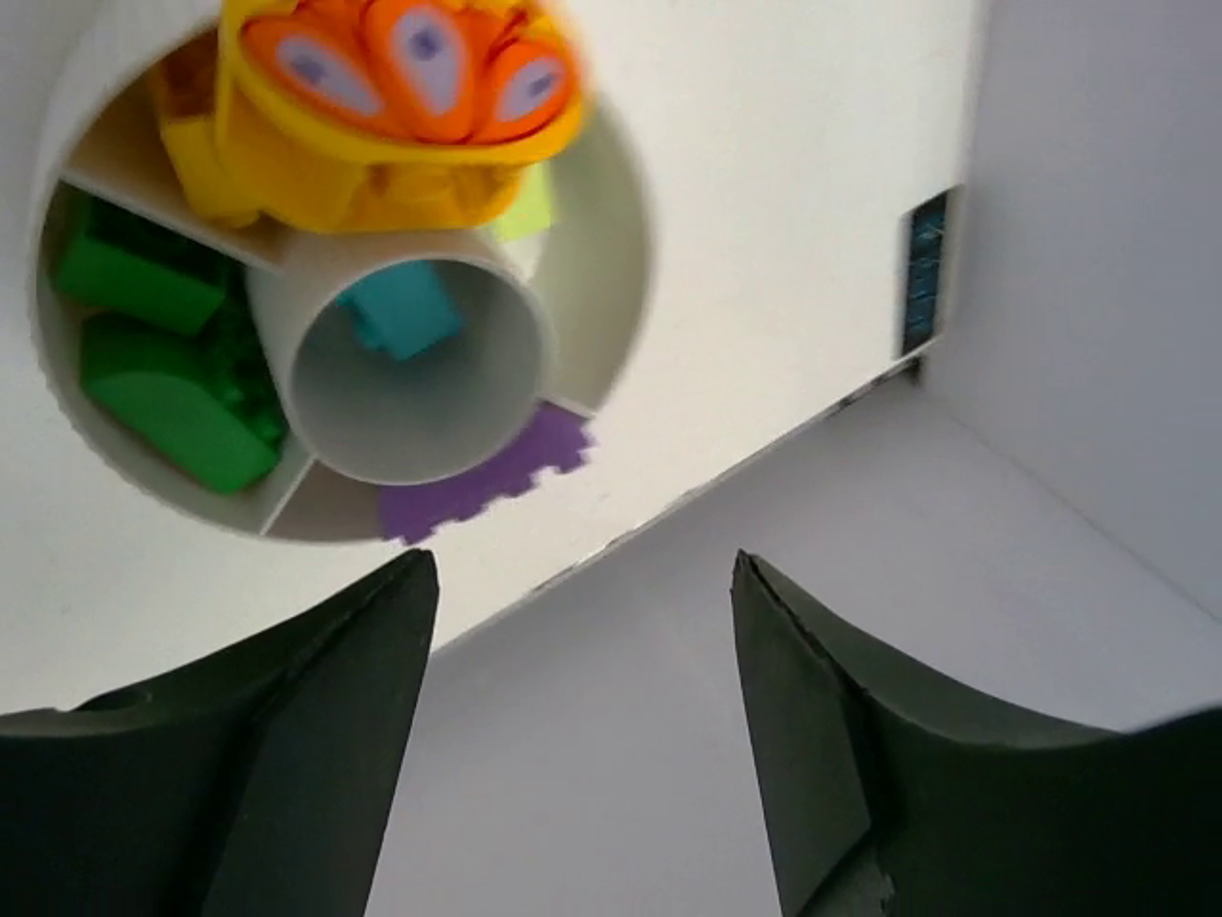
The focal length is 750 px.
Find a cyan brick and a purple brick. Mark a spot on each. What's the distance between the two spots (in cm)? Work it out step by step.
Cyan brick: pixel (405, 312), depth: about 18.8 cm
Purple brick: pixel (480, 493), depth: about 20.7 cm
Gap across the image: about 4.9 cm
Depth gap = 20.7 - 18.8 = 1.9 cm
Total distance = sqrt(gap across the image^2 + depth gap^2) = sqrt(4.9^2 + 1.9^2) = 5.3 cm
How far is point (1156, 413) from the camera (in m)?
0.372
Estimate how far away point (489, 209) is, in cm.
15.7
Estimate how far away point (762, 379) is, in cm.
42.6
